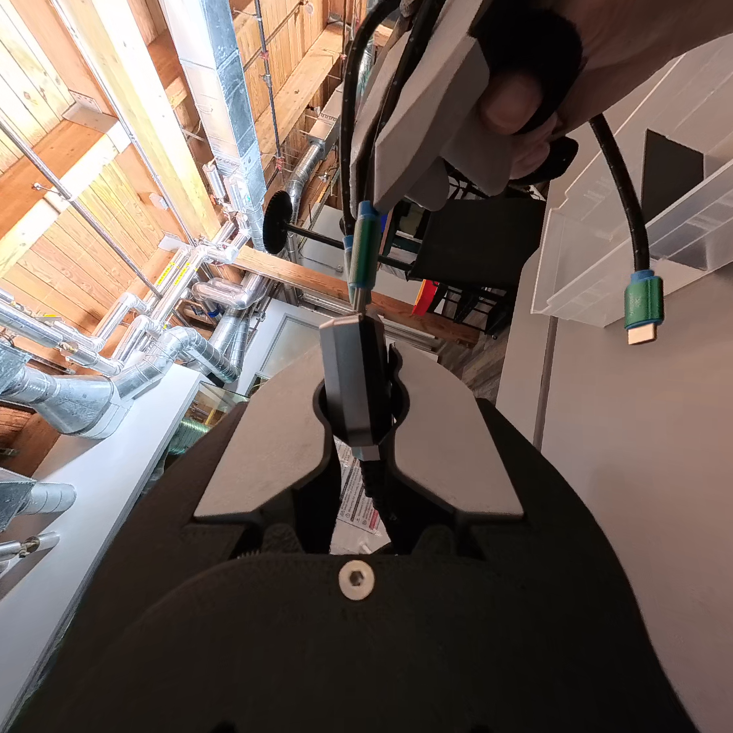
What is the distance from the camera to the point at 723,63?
1.022 ft

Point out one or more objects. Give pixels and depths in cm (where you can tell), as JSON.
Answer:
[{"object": "clear plastic bin", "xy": [595, 257]}, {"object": "HDMI switch", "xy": [345, 376], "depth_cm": 8.9}, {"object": "grey table", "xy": [635, 515], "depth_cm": 30.3}, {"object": "green HDMI plug", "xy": [363, 250], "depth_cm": 12.1}]

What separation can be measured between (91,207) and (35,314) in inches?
41.43

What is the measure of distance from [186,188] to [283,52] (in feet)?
10.060

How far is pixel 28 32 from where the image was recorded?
1745 millimetres

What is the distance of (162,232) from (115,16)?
1773 millimetres

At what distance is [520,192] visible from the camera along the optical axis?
2633 mm

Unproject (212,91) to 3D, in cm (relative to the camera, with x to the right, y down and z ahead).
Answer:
(-108.1, -193.2, 216.3)

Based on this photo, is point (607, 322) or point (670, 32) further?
point (607, 322)

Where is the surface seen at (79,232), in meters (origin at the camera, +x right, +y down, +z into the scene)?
(-2.209, -1.030, 2.368)

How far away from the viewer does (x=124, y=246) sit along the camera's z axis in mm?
2784

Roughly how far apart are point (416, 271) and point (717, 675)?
0.980m

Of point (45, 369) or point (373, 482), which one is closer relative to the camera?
point (373, 482)

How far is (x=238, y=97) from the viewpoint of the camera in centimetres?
230.3

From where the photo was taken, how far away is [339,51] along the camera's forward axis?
4.690m

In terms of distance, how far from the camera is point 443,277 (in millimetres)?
1008

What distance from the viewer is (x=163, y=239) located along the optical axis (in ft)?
10.411
